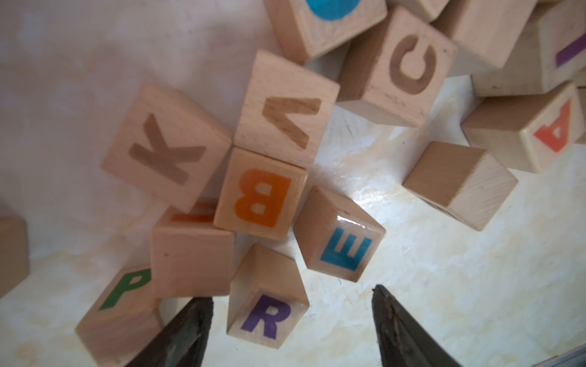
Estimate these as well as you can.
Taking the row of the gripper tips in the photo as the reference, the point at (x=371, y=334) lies below it.
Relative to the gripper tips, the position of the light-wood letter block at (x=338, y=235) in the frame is higher.
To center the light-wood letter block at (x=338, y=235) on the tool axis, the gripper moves 2.1cm to the right and 2.9cm up.
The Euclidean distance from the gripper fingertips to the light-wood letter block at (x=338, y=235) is 3.6cm.
